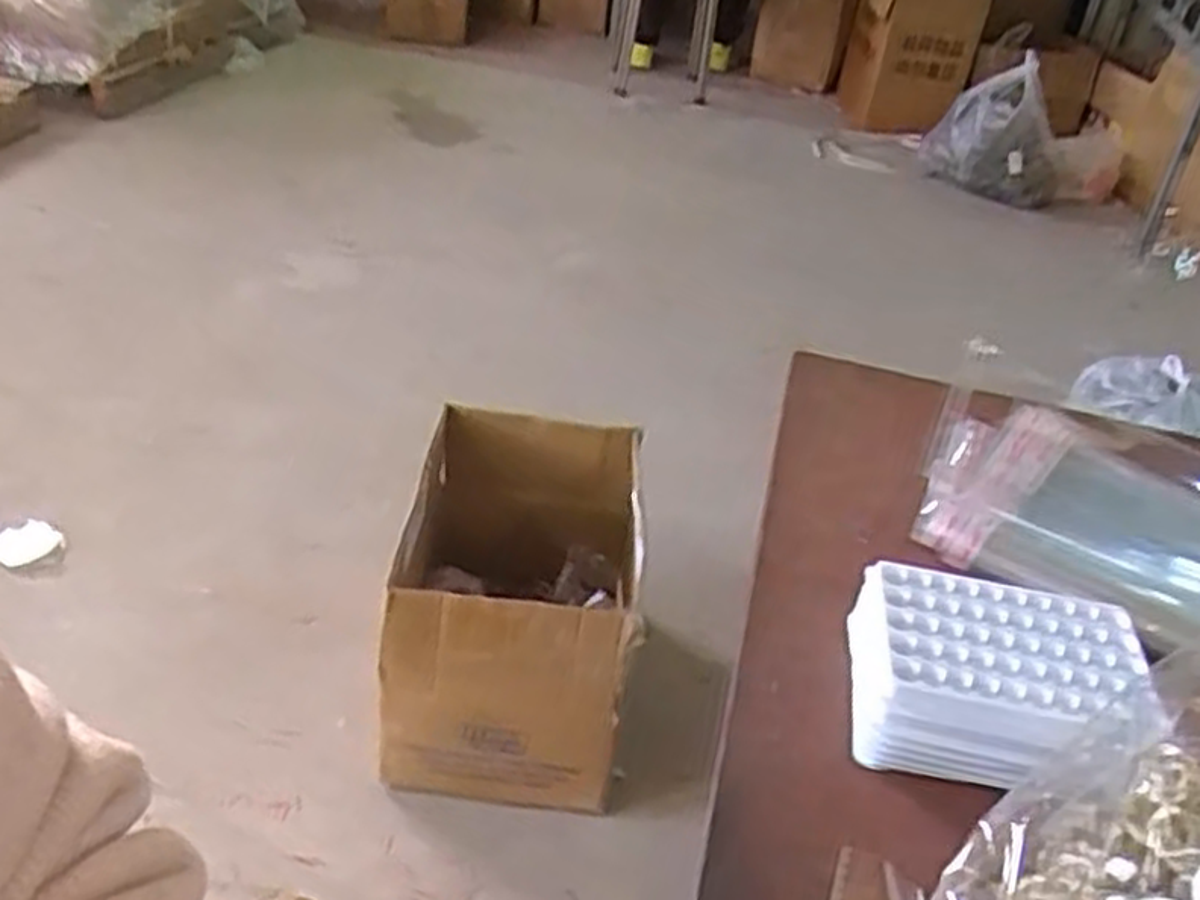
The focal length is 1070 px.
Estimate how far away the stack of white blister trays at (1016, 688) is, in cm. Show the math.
Edge pixels: (850, 670), (1148, 670)
Physical size ~ 13.7 cm
Apparent size = 1148 - 850 = 298 px
Distance = focal length * physical size / apparent size = 1070 * 13.7 / 298 = 49.2 cm
